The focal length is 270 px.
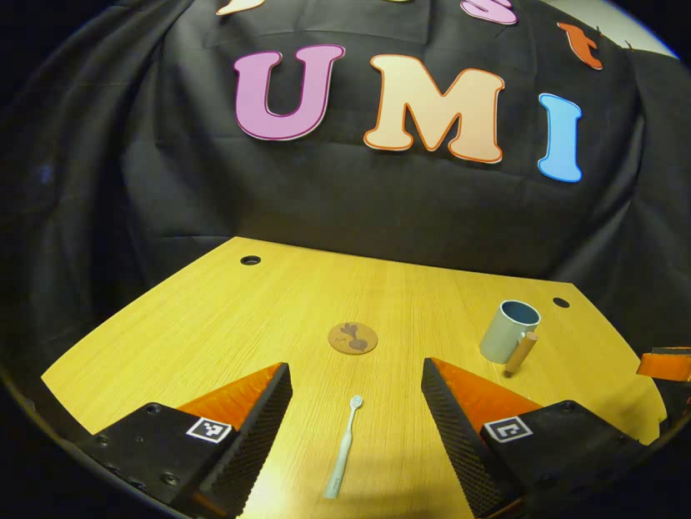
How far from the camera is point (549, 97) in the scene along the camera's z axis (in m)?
0.417

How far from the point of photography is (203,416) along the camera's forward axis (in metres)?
0.080

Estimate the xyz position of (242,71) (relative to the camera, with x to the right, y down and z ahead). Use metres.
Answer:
(-0.288, -0.570, 0.510)

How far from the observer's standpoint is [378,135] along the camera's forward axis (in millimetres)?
562

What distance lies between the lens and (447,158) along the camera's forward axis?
563 mm

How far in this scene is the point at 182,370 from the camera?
0.302 m

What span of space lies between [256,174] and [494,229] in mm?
656

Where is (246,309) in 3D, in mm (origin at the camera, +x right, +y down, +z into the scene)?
(-184, 104, 463)

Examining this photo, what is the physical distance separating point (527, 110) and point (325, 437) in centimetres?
85.0

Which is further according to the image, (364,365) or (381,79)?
(381,79)

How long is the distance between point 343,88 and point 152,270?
0.820 metres

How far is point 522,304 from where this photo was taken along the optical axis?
353 millimetres

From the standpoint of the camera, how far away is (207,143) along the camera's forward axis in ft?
2.035

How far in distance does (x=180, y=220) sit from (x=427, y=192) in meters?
0.705

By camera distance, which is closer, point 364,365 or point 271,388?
point 271,388

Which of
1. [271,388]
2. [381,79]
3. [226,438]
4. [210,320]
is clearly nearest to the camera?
[226,438]

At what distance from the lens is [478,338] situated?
411 millimetres

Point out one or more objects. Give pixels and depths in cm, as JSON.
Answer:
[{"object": "grey-blue cup", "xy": [508, 332], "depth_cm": 32.1}, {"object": "pale toothbrush", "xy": [344, 445], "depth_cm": 22.3}, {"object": "yellow wooden desktop", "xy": [226, 321], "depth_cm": 42.3}, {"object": "round brown coaster", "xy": [353, 337], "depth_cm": 41.3}]
